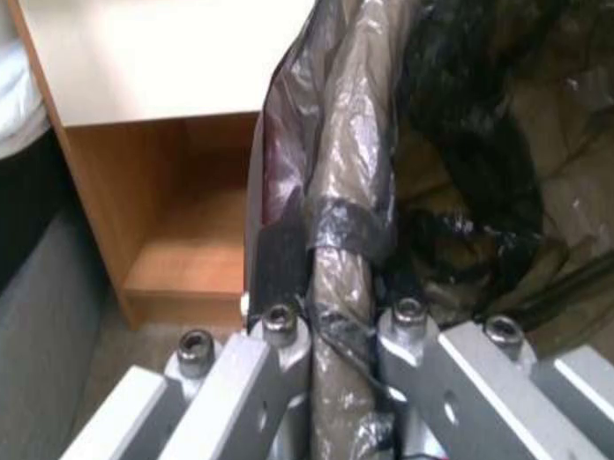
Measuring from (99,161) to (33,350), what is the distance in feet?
0.612

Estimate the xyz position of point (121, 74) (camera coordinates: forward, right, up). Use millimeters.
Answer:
(435, -195, 122)

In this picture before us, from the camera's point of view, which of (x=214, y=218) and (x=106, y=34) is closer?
(x=106, y=34)

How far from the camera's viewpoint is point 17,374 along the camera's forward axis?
461mm

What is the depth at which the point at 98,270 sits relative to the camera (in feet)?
2.048

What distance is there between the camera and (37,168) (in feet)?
1.587

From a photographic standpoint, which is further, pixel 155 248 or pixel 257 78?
pixel 155 248

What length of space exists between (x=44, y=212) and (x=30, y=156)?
0.062 metres

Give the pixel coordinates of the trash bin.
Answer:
[360,100]

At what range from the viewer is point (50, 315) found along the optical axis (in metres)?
0.522

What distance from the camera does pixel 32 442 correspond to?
1.583ft

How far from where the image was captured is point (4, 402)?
443mm

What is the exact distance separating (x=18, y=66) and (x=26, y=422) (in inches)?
11.69

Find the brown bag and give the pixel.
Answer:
(478,54)

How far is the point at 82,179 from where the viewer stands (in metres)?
0.517

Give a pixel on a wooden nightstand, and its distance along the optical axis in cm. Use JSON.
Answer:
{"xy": [160, 54], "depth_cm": 41.8}

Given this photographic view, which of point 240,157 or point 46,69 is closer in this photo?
point 46,69

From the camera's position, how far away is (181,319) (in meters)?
0.634

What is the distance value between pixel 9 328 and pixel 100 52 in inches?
9.70

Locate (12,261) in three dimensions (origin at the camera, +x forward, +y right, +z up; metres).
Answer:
(0.471, -0.336, -0.027)
